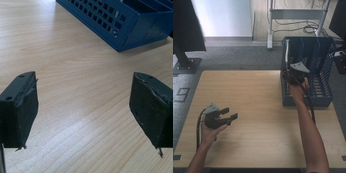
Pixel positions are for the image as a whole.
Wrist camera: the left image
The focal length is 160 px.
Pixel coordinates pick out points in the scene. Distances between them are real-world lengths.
dist the spot at (136, 152) to the spot at (9, 159): 5.9 inches
foreground pick, the spot at (9, 159) vs the rack seen at (125, 22): the spot at (9, 159)
the spot at (47, 123) distance from lens: 7.8 inches
which nearer the spot at (97, 127) vs the spot at (75, 27): the spot at (97, 127)
Euclidean distance the rack seen at (125, 22) to the spot at (47, 123): 10.2 inches
